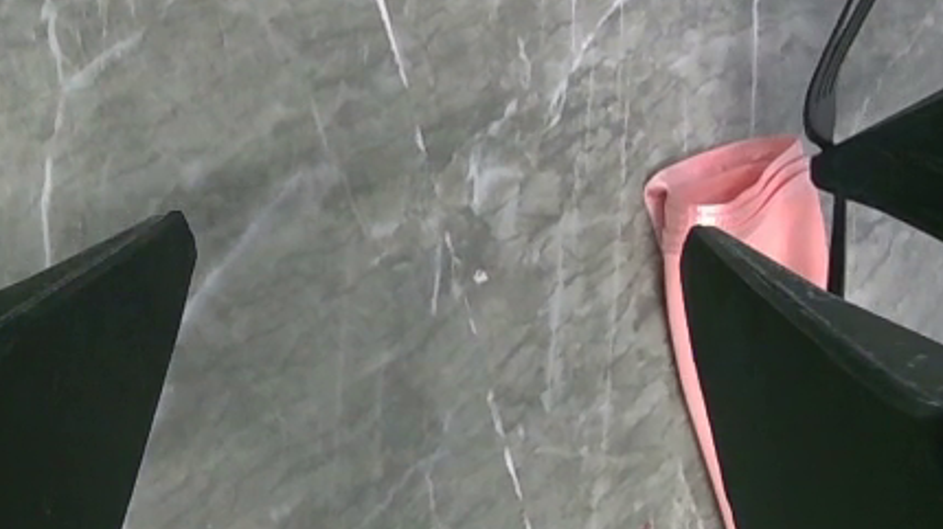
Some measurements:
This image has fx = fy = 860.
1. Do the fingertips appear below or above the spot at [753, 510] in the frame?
The fingertips appear above the spot at [753, 510] in the frame.
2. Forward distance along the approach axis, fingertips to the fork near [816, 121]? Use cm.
13.3 centimetres or so.
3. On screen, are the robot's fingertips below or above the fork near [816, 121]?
The robot's fingertips appear below the fork near [816, 121] in the photo.
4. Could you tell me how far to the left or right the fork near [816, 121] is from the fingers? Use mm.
For the fork near [816, 121]: 138 millimetres right.
